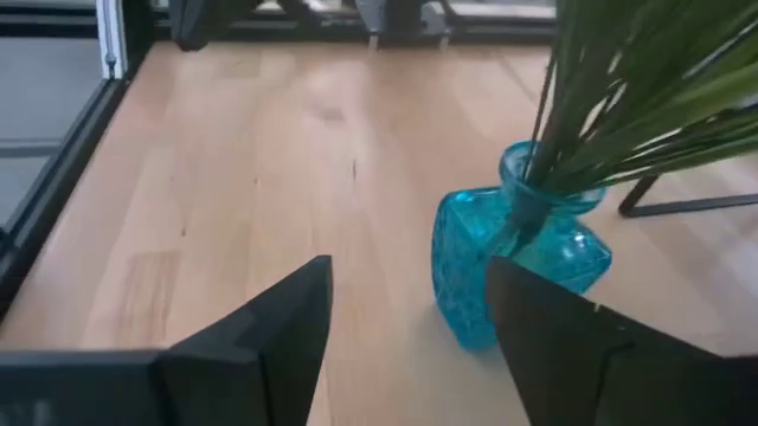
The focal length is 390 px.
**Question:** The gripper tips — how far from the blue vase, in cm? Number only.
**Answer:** 9.1

